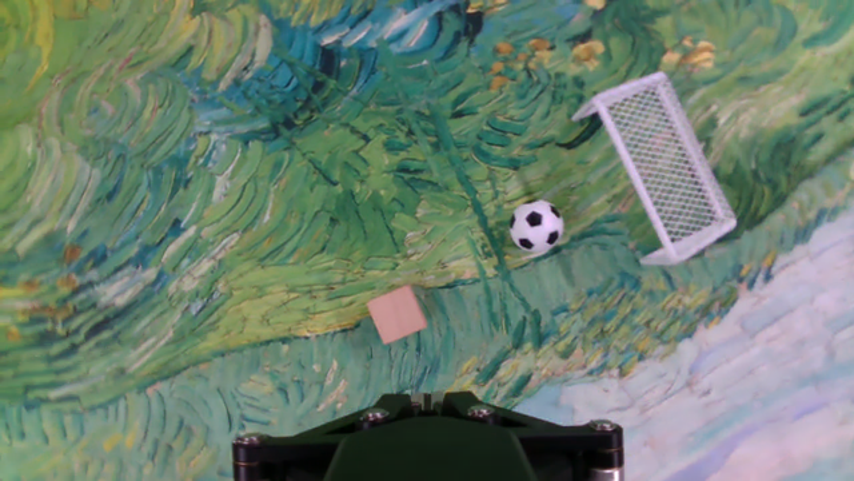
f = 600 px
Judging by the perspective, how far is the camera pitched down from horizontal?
About 88°
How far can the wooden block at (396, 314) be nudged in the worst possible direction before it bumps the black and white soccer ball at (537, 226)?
About 2.9 in
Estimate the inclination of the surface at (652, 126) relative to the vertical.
About 87°
